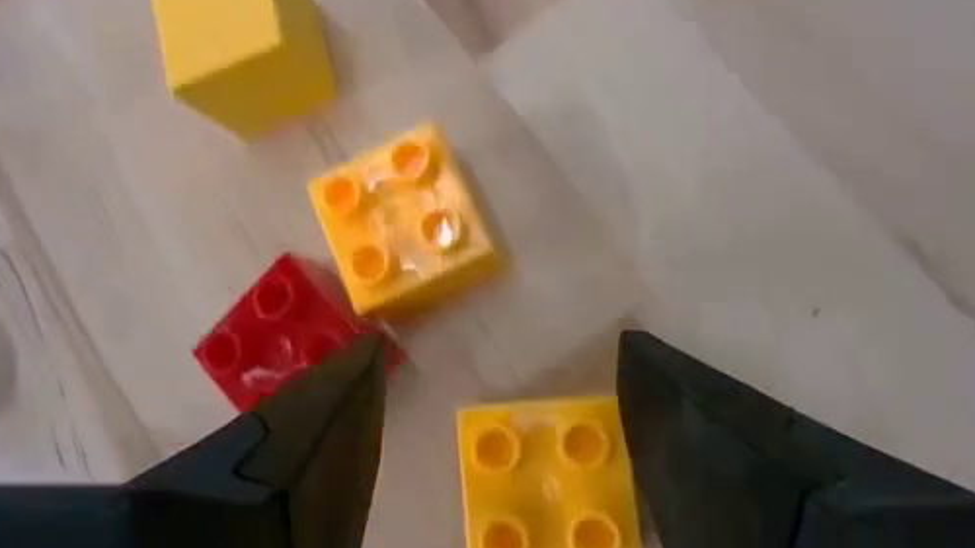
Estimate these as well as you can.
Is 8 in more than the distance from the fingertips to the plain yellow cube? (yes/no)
Yes.
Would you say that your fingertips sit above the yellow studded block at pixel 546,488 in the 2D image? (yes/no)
Yes.
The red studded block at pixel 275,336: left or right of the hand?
Left.
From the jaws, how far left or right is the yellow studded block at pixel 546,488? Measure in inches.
Right 0.3 in.
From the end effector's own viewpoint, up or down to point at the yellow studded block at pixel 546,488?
Down.
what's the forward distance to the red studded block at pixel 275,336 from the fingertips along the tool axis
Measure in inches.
0.9 in.
